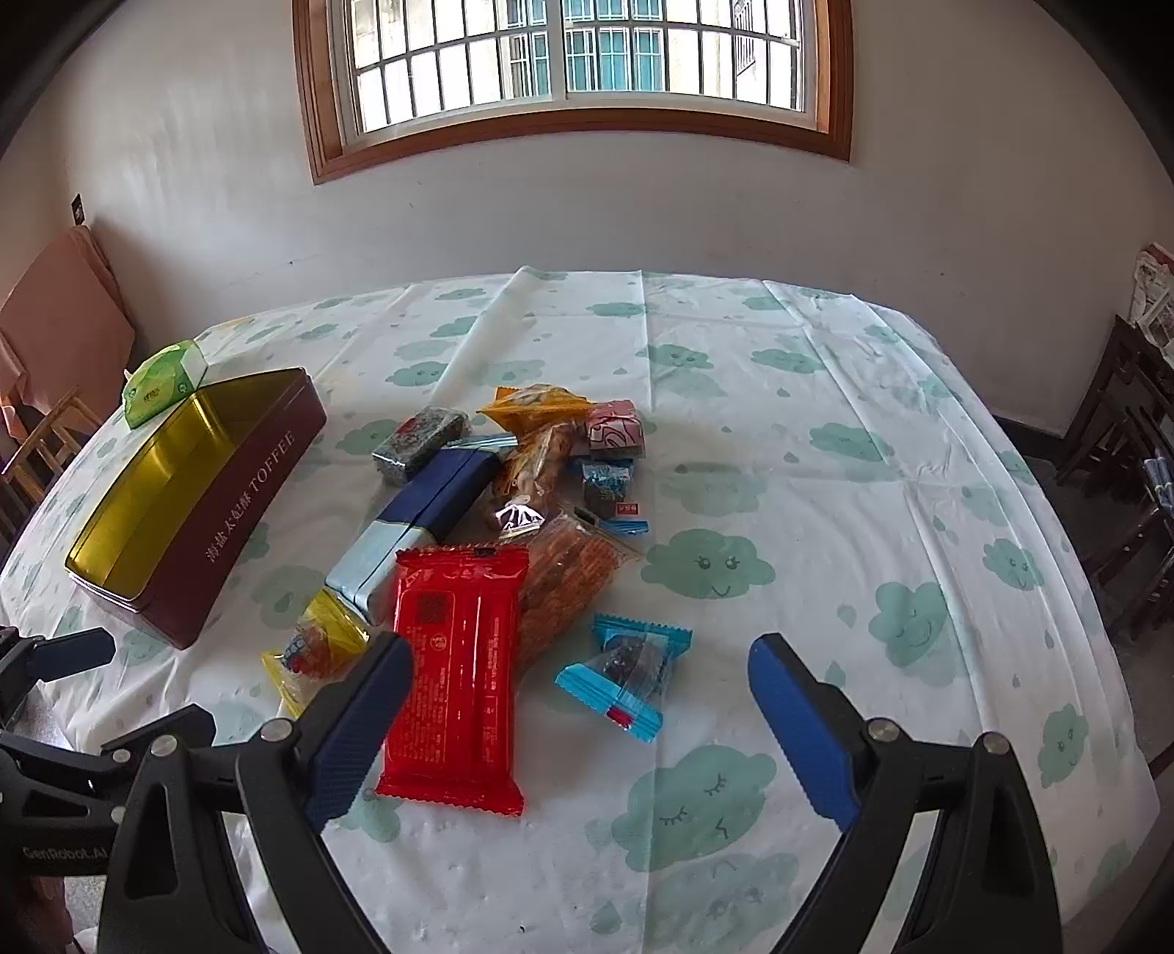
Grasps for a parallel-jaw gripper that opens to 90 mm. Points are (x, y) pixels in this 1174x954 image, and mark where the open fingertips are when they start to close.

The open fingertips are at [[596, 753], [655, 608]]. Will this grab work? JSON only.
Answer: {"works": true}

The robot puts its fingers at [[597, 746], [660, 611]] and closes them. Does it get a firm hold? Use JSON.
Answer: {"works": true}

